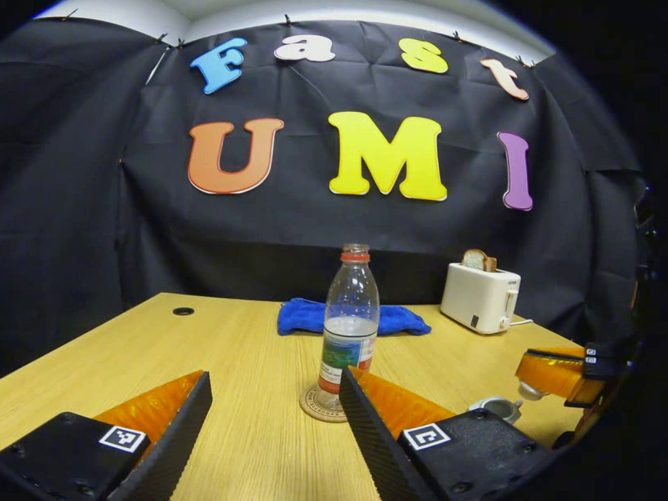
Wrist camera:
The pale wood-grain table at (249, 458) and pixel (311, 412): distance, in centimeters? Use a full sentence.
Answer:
Pixel (311, 412) lies at a distance from the pale wood-grain table at (249, 458) of about 9.4 cm.
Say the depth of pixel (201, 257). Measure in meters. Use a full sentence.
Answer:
Seen from the camera, pixel (201, 257) lies at a depth of 0.648 m.
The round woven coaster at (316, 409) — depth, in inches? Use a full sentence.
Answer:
From where the picture was taken, the round woven coaster at (316, 409) is about 9.4 in away.
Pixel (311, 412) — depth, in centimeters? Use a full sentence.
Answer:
In camera coordinates, pixel (311, 412) has a depth of 23.1 cm.
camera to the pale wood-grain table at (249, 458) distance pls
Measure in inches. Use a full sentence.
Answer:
The range from the camera to the pale wood-grain table at (249, 458) is 5.9 in.
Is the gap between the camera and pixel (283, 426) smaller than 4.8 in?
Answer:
Nope.
